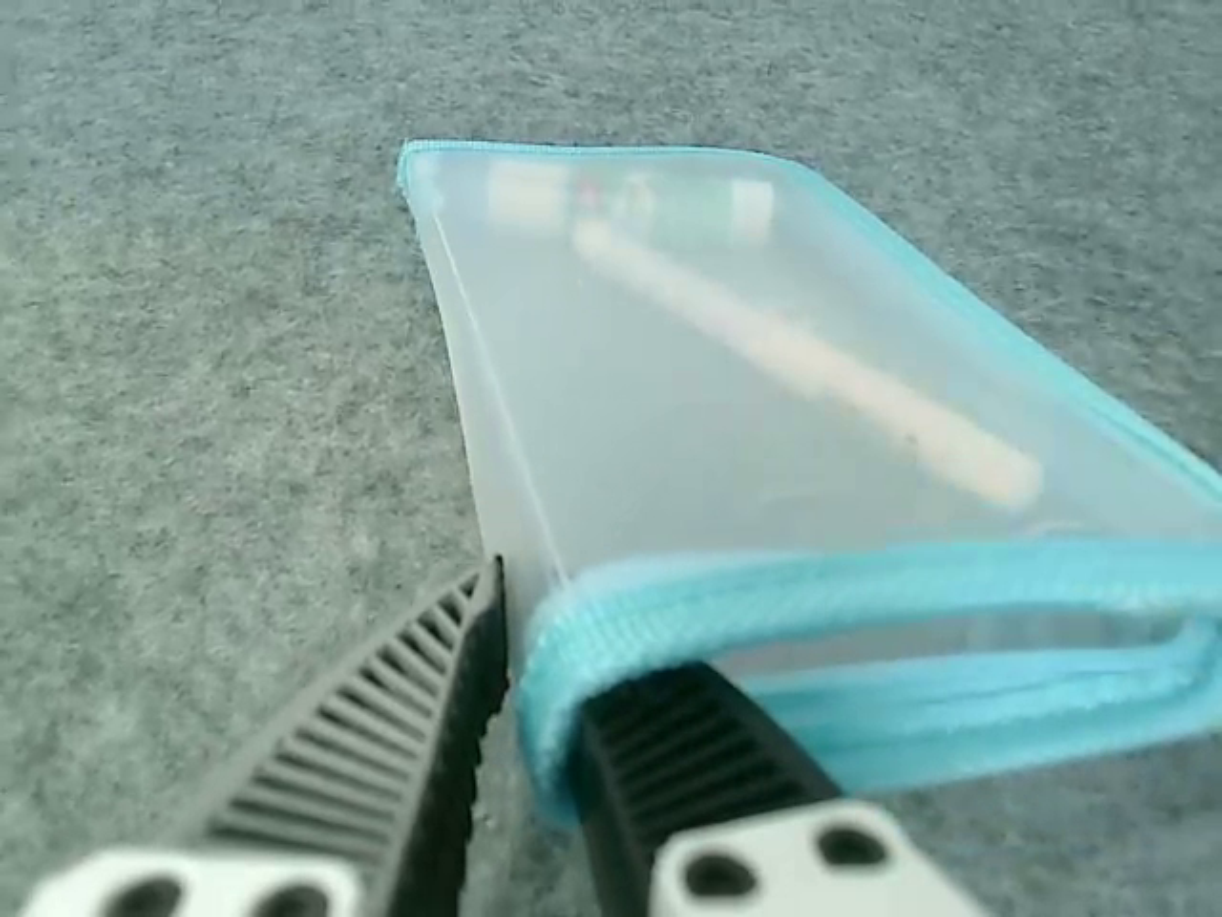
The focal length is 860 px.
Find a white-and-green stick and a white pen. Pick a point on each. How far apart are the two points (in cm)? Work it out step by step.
White-and-green stick: pixel (631, 197), depth ≈ 25.4 cm
White pen: pixel (802, 365), depth ≈ 21.7 cm
Offset across the image ≈ 6.9 cm
Depth offset = 25.4 - 21.7 = 3.7 cm
Distance = √(offset across the image² + depth offset²) = √(6.9² + 3.7²) = 7.8 cm
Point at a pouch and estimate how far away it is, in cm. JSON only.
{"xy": [764, 440], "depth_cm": 20.4}
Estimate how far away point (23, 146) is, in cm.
26.6
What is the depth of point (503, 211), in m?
0.248
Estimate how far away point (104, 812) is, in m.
0.168
